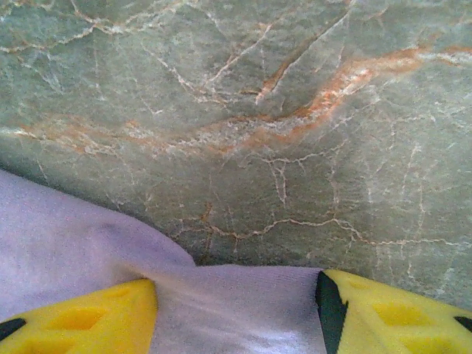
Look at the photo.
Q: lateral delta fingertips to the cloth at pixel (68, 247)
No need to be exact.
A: 2 inches left or so.
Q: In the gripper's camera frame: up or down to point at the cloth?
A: Head up to aim at the cloth.
